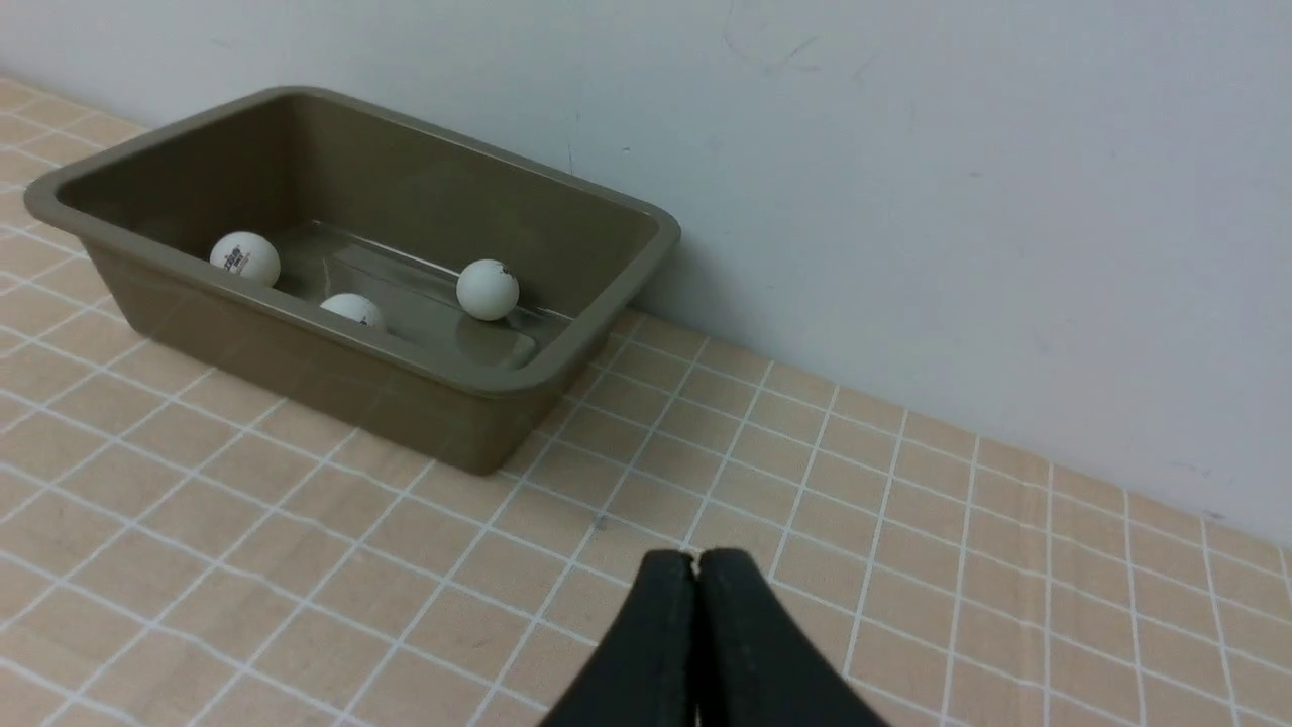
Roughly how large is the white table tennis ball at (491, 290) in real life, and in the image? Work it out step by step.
Real size ~ 3.9 cm
Opposite edges: (456, 290), (518, 290)
Apparent size = 518 - 456 = 62 px
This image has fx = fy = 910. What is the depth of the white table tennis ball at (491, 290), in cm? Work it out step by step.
Distance = focal length * real size / apparent size = 910 * 3.9 / 62 = 57.2 cm
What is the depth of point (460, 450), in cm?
48.1
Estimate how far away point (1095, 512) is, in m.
0.571
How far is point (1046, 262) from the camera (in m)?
0.547
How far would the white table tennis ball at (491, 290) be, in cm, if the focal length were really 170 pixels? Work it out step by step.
Distance = focal length * real size / apparent size = 170 * 3.9 / 62 = 10.7 cm
